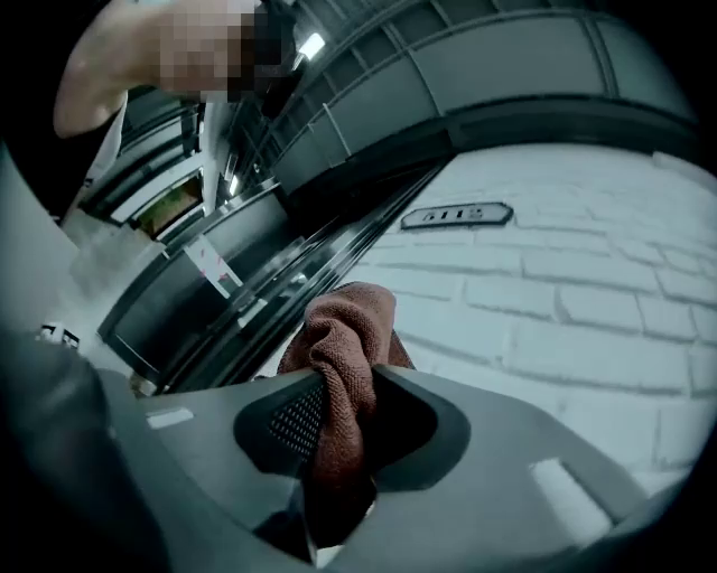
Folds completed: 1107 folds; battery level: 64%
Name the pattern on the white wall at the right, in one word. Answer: Brick
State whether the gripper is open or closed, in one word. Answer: Closed
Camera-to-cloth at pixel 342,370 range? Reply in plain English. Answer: The cloth at pixel 342,370 sits 0.087 m from the camera.
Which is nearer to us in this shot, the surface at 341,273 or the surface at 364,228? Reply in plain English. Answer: For the surface at 341,273 versus the surface at 364,228, closer to the camera is the surface at 341,273.
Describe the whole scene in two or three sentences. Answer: A grey gripper holds a crumpled reddish-brown cloth in front of a white wall that has a small dark-edged plaque on it. To the left are dark panels and part of a person whose face is pixelated, with bright lights overhead. The view is a wide fisheye image with dark corners.
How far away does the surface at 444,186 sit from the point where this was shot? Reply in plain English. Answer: Looking through the camera, the surface at 444,186 is about 0.558 m away.
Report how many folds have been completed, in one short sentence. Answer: 1107 folds have been completed.
